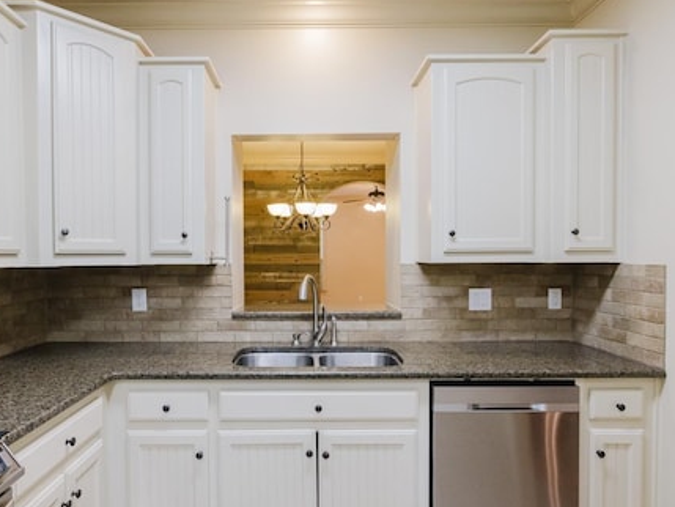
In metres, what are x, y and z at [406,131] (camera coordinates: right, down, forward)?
(0.37, -0.65, 2.65)

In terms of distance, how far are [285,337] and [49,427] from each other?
128cm

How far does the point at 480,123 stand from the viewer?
2.33 metres

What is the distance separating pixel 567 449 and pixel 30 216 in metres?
2.39

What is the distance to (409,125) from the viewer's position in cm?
265

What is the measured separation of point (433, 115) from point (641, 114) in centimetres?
88

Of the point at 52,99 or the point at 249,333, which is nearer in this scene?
the point at 52,99

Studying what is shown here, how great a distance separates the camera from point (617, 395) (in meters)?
2.06

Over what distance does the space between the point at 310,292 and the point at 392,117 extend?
3.41ft

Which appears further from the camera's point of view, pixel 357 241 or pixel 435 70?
pixel 357 241

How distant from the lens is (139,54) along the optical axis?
2.24 metres

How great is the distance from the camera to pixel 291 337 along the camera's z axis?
2.58m

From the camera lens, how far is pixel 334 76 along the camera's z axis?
263 cm

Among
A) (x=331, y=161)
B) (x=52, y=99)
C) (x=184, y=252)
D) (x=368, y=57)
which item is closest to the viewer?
(x=52, y=99)

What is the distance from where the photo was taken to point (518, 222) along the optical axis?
232 cm

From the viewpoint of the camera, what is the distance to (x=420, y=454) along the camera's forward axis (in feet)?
6.59

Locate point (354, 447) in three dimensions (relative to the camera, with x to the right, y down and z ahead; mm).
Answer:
(68, 811, 1995)

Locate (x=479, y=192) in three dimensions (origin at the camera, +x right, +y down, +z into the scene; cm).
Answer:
(66, -28, 232)

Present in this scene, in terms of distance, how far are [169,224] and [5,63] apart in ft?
2.88

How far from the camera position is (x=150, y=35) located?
255 cm

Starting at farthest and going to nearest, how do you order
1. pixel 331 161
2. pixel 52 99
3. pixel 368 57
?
1. pixel 331 161
2. pixel 368 57
3. pixel 52 99

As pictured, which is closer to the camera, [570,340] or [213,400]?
[213,400]

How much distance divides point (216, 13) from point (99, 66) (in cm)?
76
